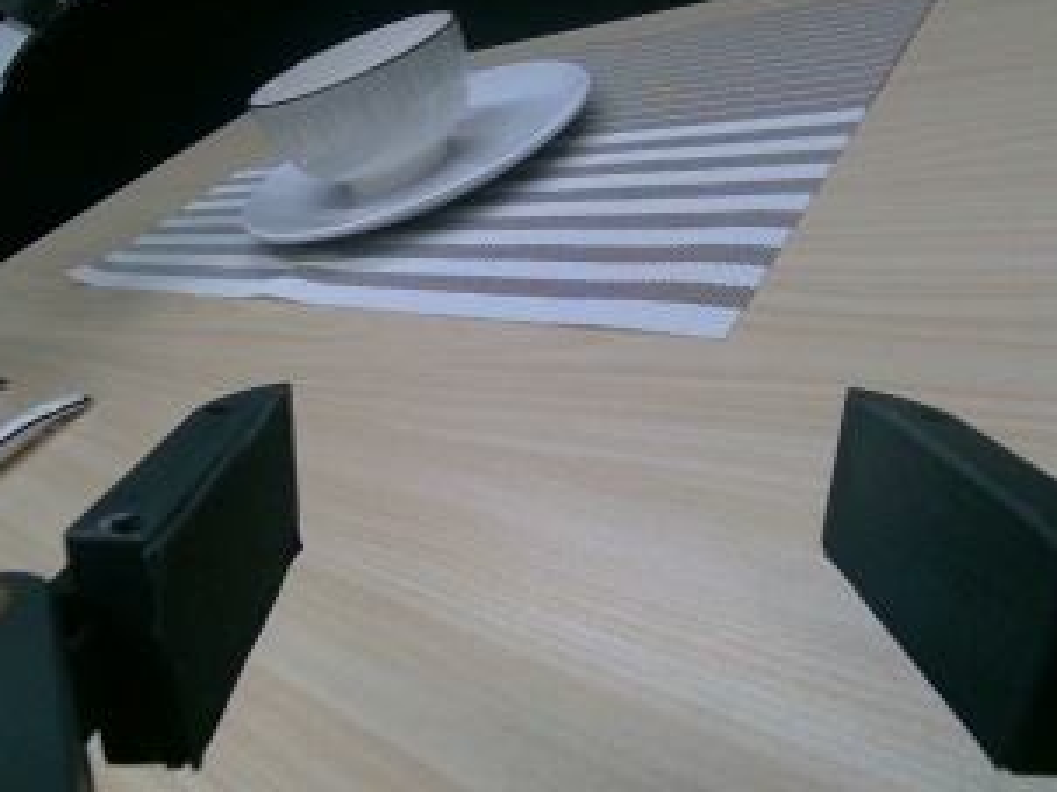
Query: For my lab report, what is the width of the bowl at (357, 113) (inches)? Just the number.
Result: 3.9
